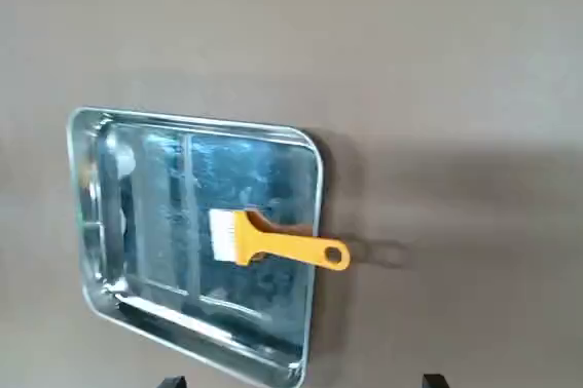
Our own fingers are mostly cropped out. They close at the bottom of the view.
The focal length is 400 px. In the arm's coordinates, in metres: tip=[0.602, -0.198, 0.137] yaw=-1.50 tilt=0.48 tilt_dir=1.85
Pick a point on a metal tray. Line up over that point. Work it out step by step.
Metal tray: at (149, 173)
Going straight down, the gripper lands at: (407, 279)
Gap right in the picture ~ -0.241 m
Gap up in the picture ~ 0.069 m
Picture right, in the arm's axes = (cos(yaw), sin(yaw)) = (cos(-1.50), sin(-1.50)) = (0.071, -0.997)
Picture up, in the arm's axes = (-sin(yaw), cos(yaw)) = (0.997, 0.071)
Move = gap right * picture right + gap up * picture up = -0.241 * (0.071, -0.997) + 0.069 * (0.997, 0.071) = (0.052, 0.245) m
Target = tip + move = (0.602, -0.198) + (0.052, 0.245) = (0.654, 0.047) m
Distance to move = sqrt(0.052**2 + 0.245**2) = 0.250 m
Lined up before moving (within 0.02 m)? 0.250 >= 0.02, so no
